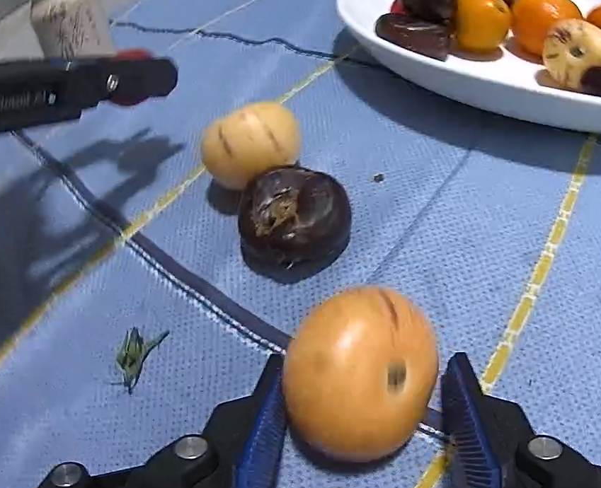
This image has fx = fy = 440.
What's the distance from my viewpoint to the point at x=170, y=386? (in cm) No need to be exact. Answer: 14 centimetres.
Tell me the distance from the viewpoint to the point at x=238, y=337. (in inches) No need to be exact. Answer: 6 inches.
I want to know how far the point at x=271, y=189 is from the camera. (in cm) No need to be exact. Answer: 16 centimetres.
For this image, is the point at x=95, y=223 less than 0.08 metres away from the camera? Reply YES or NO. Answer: NO.
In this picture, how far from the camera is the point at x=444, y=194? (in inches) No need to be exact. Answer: 7 inches.
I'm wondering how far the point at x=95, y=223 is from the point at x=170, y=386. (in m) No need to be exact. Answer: 0.10 metres.
